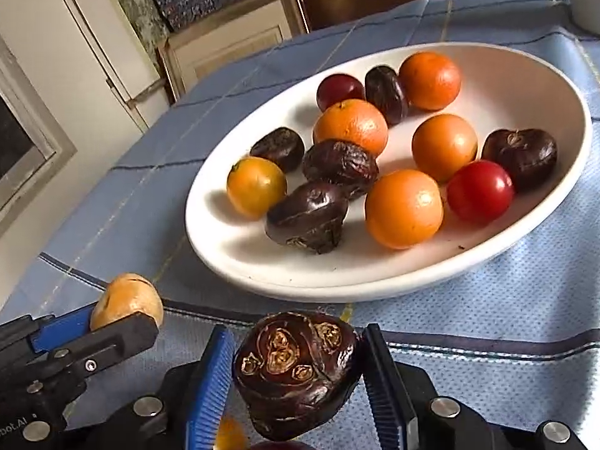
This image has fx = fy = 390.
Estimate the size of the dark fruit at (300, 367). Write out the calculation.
True size ≈ 4.0 cm
Endpoints: (240, 394), (360, 342)
Size in pixels = √((360 - 240)² + (394 - 342)²) = 131 px
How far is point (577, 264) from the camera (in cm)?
13.8
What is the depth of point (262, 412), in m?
0.107
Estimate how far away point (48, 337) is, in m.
0.174
